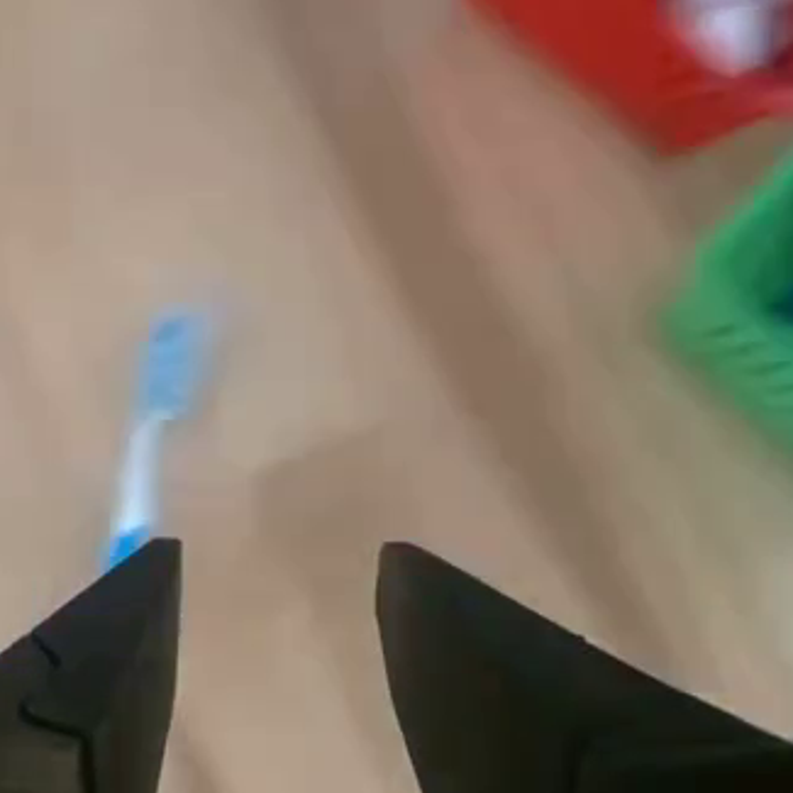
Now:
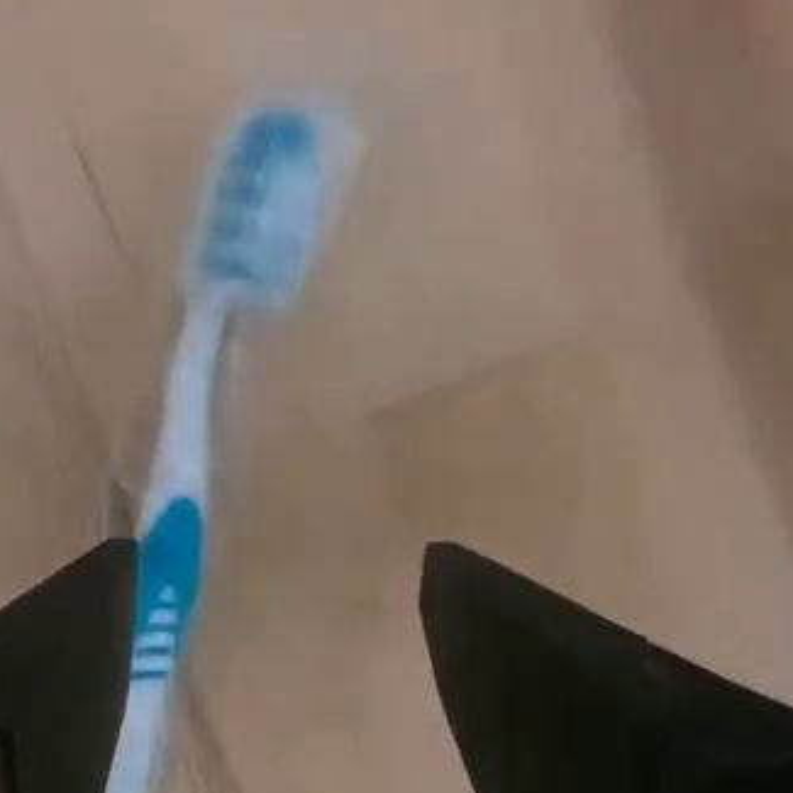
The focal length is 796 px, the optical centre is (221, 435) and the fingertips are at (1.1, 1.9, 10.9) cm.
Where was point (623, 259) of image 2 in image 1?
[396, 372]
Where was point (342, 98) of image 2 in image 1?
[208, 303]
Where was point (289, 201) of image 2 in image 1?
[187, 360]
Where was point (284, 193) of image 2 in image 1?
[184, 356]
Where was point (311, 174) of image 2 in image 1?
[196, 345]
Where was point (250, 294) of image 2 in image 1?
[169, 412]
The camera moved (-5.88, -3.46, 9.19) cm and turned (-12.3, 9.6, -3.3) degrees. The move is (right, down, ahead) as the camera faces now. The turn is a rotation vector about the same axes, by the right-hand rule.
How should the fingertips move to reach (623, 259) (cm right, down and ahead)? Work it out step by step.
Match in image 1: (396, 372)
Lens distortion: small
Corrected for the turn = (396, 372) rotated by (12.3, -9.6, 3.3) degrees = (272, 204)
Disparity in x = 272 − 623 = -351 px
Pixels from centre = 272 − 221 = 51 px
Depth = (focal length × move right − pixels from centre × move ahead) / disparity = (796 × (-5.88) − 51 × 9.19) / (-351) = (-4680.48 − 468.69) / (-351) = -5149.17 / (-351) = 14.7 cm
Right of the camera = (x − centre x) × depth / focal length = (623 − 221) × 14.7 / 796 = 7.4 cm
Down from the camera = (y − centre y) × depth / focal length = (259 − 435) × 14.7 / 796 = -3.3 cm
From the fingertips = (right, down, depth) − fingertips = (7.4, -3.3, 14.7) − (1.1, 1.9, 10.9) = (6.3, -5.2, 3.8) cm
Between the fingers? no
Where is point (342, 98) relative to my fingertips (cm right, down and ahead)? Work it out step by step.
Match in image 1: (208, 303)
Lens distortion: small
Corrected for the turn = (208, 303) rotated by (12.3, -9.6, 3.3) degrees = (81, 109)
Disparity in x = 81 − 342 = -261 px
Pixels from centre = 81 − 221 = -140 px
Depth = (focal length × move right − pixels from centre × move ahead) / disparity = (796 × (-5.88) − (-140) × 9.19) / (-261) = (-4680.48 − (-1286.6)) / (-261) = -3393.88 / (-261) = 13.0 cm
Right of the camera = (x − centre x) × depth / focal length = (342 − 221) × 13.0 / 796 = 2.0 cm
Down from the camera = (y − centre y) × depth / focal length = (98 − 435) × 13.0 / 796 = -5.5 cm
From the fingertips = (right, down, depth) − fingertips = (2.0, -5.5, 13.0) − (1.1, 1.9, 10.9) = (0.9, -7.4, 2.1) cm
Between the fingers? no
